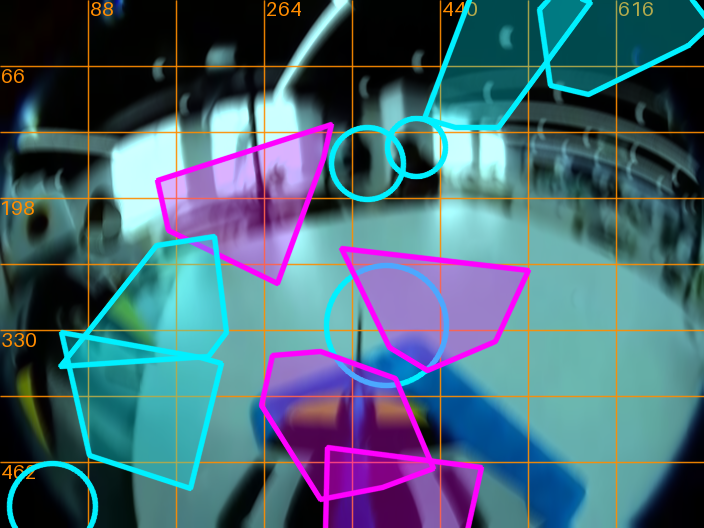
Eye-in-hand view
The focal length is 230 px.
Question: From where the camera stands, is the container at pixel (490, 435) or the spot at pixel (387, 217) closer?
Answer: The closer one is the container at pixel (490, 435).

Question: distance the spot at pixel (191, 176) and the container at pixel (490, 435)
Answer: About 4.63 m, straight-line.

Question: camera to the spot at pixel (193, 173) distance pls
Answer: 3.06 m from the camera.

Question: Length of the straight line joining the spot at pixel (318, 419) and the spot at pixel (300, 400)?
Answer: I'd say 0.06 m.

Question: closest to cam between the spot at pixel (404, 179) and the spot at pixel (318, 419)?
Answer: Going with the spot at pixel (318, 419).

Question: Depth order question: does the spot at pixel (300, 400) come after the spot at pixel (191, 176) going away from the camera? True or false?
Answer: False.

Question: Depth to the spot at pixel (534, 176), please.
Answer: The camera is 3.32 m from the spot at pixel (534, 176).

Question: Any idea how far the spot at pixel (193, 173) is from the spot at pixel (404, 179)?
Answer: Looks like 3.62 m.

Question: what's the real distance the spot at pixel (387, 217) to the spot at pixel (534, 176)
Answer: It comes to 4.81 m.

